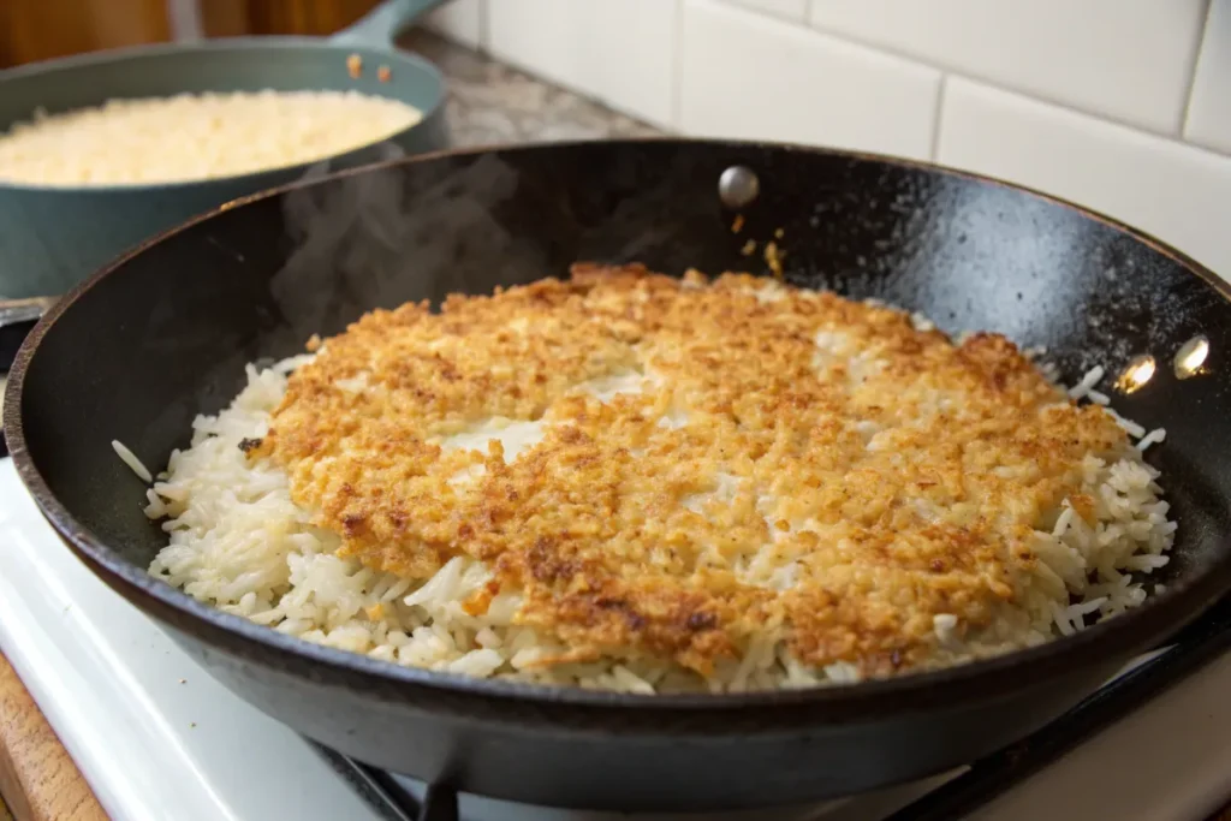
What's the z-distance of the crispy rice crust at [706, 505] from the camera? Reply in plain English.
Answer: Relative to the camera, the crispy rice crust at [706, 505] sits at a depth of 38.0cm.
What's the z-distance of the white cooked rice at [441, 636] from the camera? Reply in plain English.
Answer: Relative to the camera, the white cooked rice at [441, 636] sits at a depth of 36.1cm.
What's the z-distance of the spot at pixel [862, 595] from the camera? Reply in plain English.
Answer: Relative to the camera, the spot at pixel [862, 595] sits at a depth of 35.5cm.
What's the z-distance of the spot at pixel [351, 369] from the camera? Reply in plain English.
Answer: Relative to the camera, the spot at pixel [351, 369] sits at a depth of 43.4cm.
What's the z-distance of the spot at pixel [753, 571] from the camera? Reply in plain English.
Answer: Relative to the camera, the spot at pixel [753, 571] sits at a depth of 36.4cm.
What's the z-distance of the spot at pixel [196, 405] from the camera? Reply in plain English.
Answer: Relative to the camera, the spot at pixel [196, 405] sits at a depth of 43.7cm.
